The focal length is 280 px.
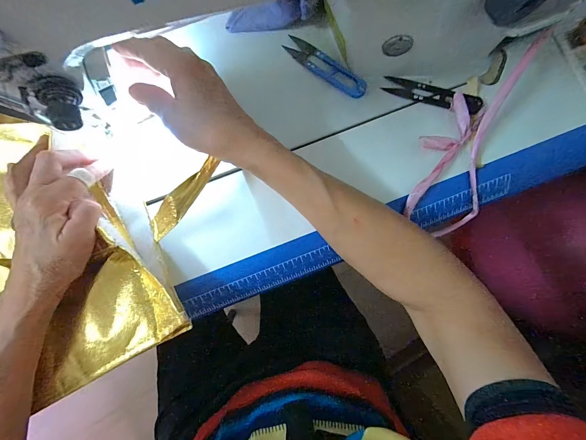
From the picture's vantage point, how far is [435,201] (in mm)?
291

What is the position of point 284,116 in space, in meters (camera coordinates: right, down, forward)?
(-0.009, -0.110, 0.301)

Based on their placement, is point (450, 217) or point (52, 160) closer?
point (52, 160)

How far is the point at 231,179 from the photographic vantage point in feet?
0.980

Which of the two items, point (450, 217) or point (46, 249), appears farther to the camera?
point (450, 217)

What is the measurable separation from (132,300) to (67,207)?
9.8 cm

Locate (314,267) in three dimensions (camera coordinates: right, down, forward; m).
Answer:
(0.023, 0.051, 0.301)

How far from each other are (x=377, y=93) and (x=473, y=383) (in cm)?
27.3

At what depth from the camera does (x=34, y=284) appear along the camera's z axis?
0.228 metres

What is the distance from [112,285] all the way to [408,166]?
309mm

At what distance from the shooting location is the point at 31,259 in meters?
0.231

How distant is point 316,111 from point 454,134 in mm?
141

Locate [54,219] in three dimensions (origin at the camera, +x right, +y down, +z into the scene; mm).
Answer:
(-194, 0, 231)

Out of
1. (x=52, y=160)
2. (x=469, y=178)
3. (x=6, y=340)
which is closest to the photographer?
(x=6, y=340)

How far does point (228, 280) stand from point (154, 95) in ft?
0.587

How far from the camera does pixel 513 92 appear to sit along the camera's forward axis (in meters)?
0.305

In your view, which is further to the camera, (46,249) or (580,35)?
(580,35)

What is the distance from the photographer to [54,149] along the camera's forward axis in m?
0.263

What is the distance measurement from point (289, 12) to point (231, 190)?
0.195 meters

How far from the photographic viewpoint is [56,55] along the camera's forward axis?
0.516ft

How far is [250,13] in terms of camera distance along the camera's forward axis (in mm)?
297

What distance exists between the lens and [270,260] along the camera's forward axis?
288 millimetres

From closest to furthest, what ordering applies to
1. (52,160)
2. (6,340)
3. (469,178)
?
(6,340), (52,160), (469,178)
